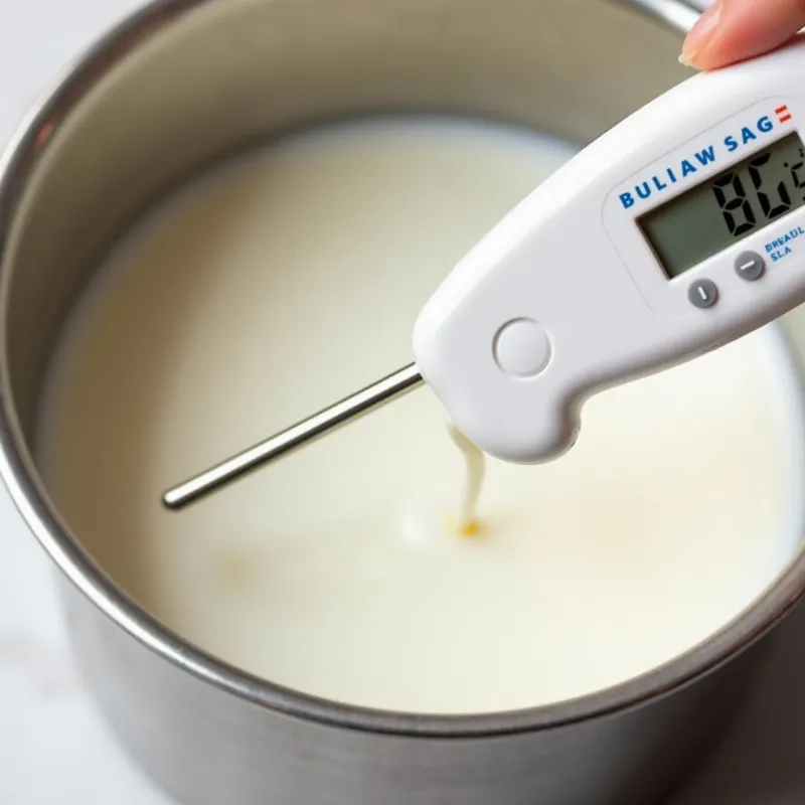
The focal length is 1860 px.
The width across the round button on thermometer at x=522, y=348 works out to twelve millimetres.
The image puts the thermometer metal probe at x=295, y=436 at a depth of four hundred eighteen millimetres.
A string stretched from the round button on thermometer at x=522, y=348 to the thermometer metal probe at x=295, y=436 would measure seventy-one millimetres.
